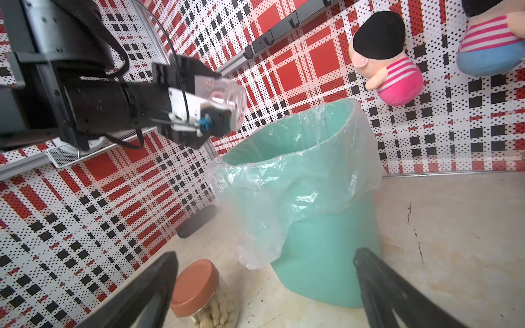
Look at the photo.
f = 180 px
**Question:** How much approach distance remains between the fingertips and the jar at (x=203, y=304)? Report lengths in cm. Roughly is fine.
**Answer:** ~10 centimetres.

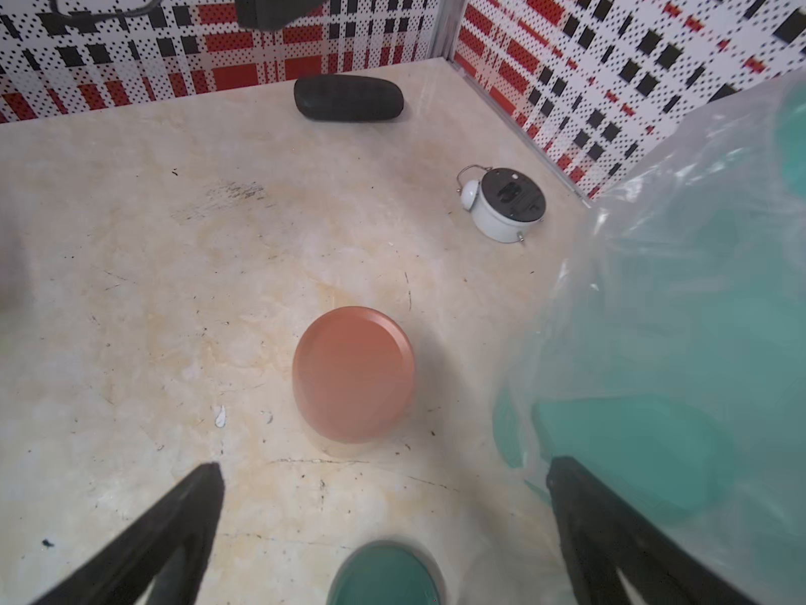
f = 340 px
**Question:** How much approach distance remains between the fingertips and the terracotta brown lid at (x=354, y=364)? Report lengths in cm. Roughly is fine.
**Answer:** ~11 centimetres.

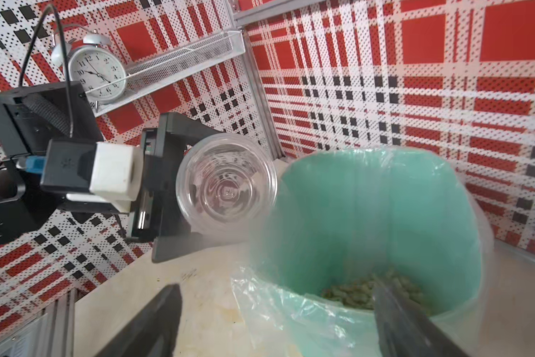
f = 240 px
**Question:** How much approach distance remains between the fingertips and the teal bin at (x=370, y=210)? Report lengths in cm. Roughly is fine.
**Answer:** ~24 centimetres.

